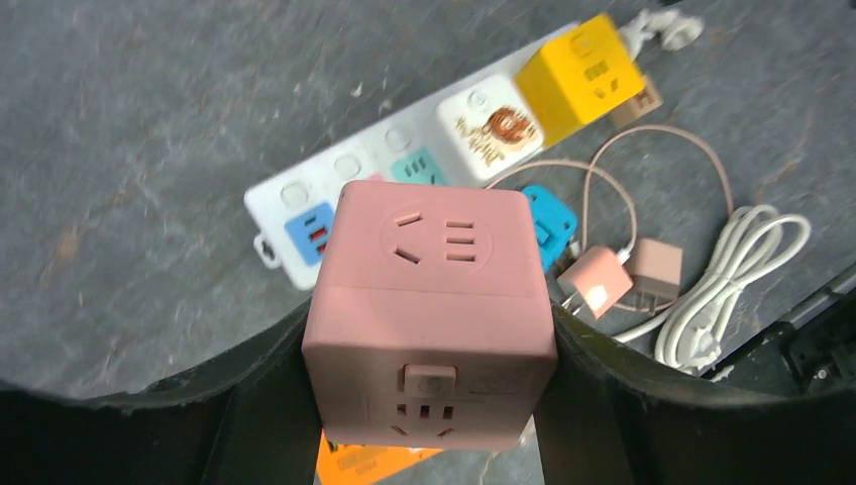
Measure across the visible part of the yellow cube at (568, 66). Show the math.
True size ~ 5.8 cm
Edge pixels: (553, 39), (597, 117)
Size in pixels = sqrt((597 - 553)**2 + (117 - 39)**2) = 90 px
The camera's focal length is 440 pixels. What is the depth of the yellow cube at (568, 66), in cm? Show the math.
Distance = focal length * true size / size in pixels = 440 * 5.8 / 90 = 28.4 cm
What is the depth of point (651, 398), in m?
0.062
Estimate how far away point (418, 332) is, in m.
0.097
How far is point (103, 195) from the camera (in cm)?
30.2
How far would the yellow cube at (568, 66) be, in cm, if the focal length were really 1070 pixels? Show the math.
Distance = focal length * true size / size in pixels = 1070 * 5.8 / 90 = 69.0 cm
